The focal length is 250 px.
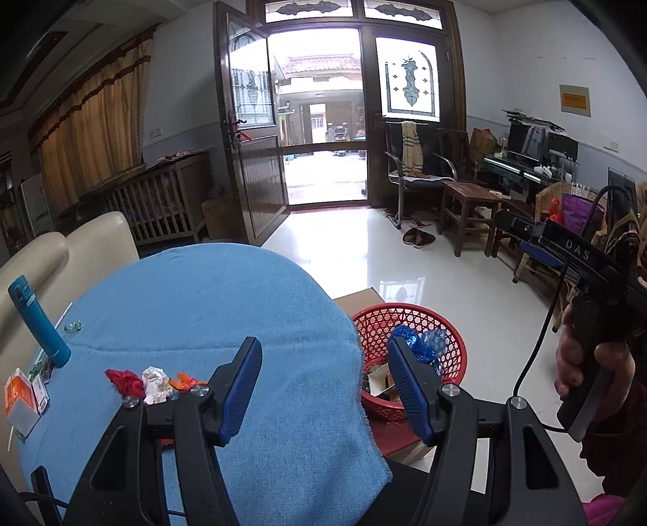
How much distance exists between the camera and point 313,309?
44.1 cm

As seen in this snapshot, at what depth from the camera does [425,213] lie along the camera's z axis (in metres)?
2.44

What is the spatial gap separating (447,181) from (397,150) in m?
0.66

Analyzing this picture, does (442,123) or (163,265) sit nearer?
(163,265)

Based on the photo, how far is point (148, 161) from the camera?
6.946 ft

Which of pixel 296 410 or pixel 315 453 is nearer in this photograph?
pixel 315 453

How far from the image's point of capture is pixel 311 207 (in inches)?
107.11

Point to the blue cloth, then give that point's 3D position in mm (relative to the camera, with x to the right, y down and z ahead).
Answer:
[210, 308], at (-223, 60, 459)

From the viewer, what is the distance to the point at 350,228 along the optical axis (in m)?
2.25

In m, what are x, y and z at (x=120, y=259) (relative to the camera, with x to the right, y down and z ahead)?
(-0.842, -0.079, 0.783)

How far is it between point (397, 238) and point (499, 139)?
5.889 ft

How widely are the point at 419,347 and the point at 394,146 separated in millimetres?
2280

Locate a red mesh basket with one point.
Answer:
[453,336]

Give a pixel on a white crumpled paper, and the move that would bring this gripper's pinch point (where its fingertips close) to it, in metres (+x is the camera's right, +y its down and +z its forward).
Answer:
(156, 384), offset (-0.237, 0.117, 0.142)

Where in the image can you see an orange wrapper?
(184, 382)

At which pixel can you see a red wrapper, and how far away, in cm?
[125,382], 25.3 cm

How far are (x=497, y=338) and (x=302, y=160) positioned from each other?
99.83 inches

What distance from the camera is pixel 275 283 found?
0.52m

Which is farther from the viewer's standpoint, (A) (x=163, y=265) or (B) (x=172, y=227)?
(B) (x=172, y=227)

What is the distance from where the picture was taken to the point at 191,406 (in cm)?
6.4

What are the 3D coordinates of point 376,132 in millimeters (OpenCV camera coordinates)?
(550, -1492, 2198)

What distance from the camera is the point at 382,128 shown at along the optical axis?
215.9 cm

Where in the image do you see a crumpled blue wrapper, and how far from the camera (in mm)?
(429, 342), 446 mm
